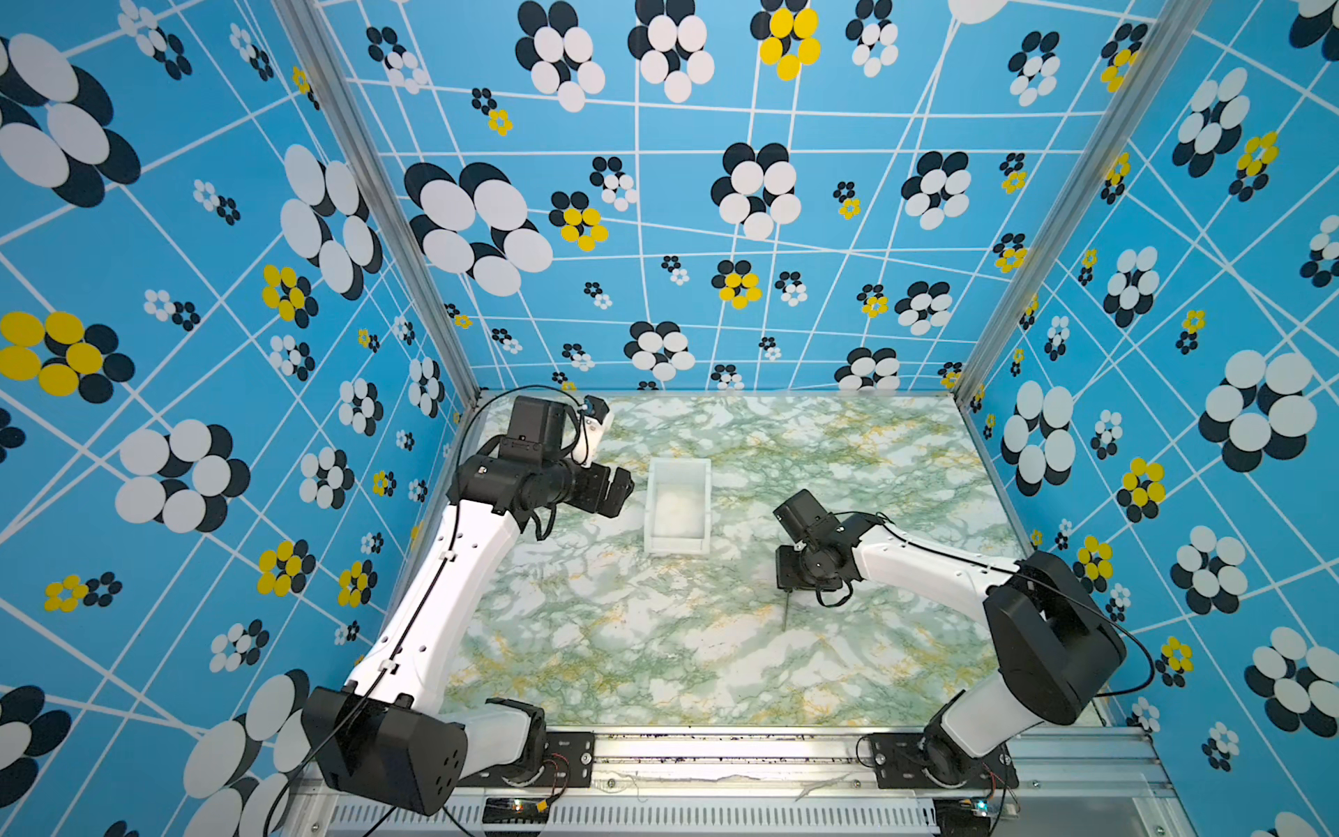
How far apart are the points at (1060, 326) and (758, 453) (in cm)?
60.8
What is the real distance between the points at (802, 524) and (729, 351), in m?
0.563
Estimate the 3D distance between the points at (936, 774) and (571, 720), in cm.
53.2
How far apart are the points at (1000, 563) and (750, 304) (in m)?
0.734
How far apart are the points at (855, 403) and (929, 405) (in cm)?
16.9
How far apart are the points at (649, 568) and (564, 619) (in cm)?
17.1
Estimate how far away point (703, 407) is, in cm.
120.1
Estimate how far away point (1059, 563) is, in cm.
48.1
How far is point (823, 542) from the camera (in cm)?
67.2
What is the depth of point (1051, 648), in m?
0.448
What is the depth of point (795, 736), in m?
0.780
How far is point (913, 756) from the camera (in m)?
0.747
